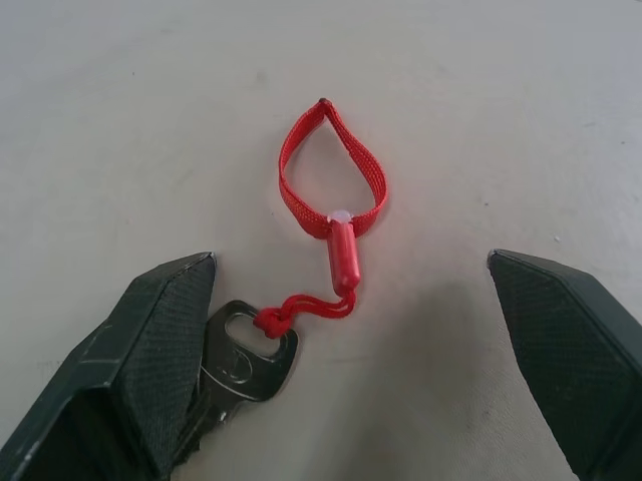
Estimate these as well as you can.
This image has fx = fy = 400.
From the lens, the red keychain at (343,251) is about 10 centimetres away.
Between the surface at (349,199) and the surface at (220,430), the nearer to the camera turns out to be the surface at (220,430).
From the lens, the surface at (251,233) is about 11 centimetres away.
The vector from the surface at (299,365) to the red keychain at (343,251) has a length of 3 centimetres.
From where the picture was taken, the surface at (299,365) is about 10 centimetres away.
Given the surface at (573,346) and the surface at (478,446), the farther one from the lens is the surface at (478,446).
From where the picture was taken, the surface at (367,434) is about 9 centimetres away.
